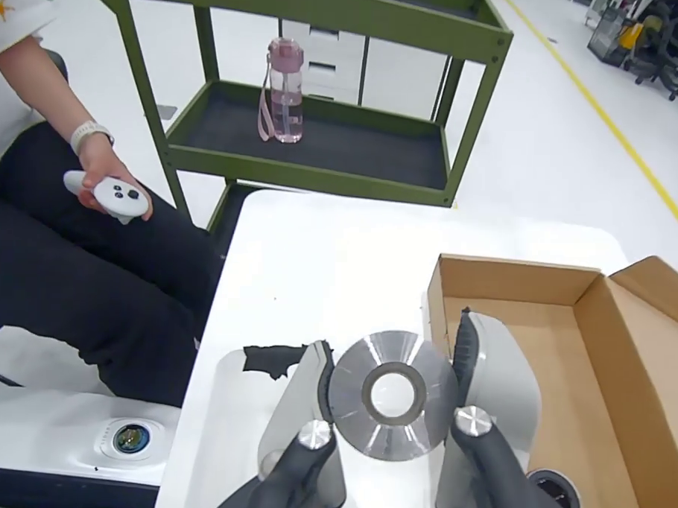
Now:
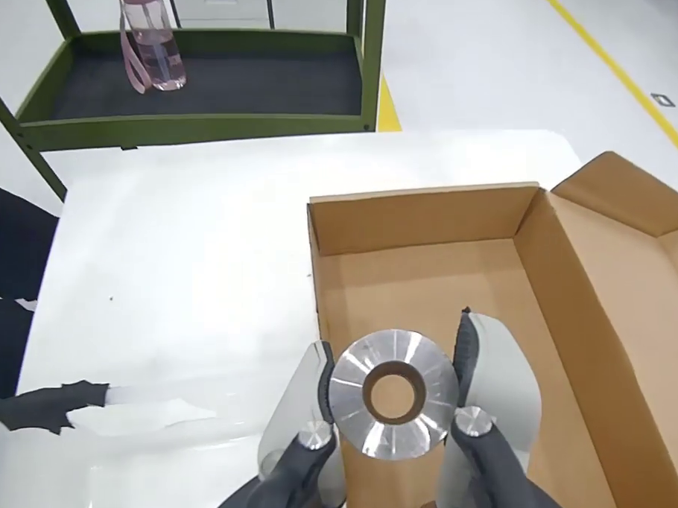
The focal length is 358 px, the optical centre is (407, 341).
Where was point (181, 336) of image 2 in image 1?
[326, 335]
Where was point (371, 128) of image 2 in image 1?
[449, 202]
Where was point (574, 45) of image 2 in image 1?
[614, 150]
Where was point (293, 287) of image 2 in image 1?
[408, 315]
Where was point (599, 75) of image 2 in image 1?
[634, 179]
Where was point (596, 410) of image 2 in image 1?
[630, 441]
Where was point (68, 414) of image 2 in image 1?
[291, 368]
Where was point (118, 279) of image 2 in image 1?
[280, 286]
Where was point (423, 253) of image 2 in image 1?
[505, 306]
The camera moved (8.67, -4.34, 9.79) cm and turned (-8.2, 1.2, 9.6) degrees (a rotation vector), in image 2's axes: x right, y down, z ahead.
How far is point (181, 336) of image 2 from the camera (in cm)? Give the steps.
Same point in image 1: (326, 335)
Lens distortion: small
Without the rotation = (326, 335) rotated by (8.2, -1.2, -9.6) degrees = (313, 298)
Shift in x = 313 - 181 = 132 px
Pixels from centre = 313 - 407 = -94 px
Depth = (focal length * move right - pixels from centre * move ahead) / shift = (358 * 8.67 - (-94) * 9.79) / 132 = (3103.86 - (-920.26)) / 132 = 4024.12 / 132 = 30.5 cm
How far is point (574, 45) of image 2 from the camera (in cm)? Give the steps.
Same point in image 1: (614, 150)
Lens distortion: too large to triangulate
Depth by eye ≈ 186.1 cm
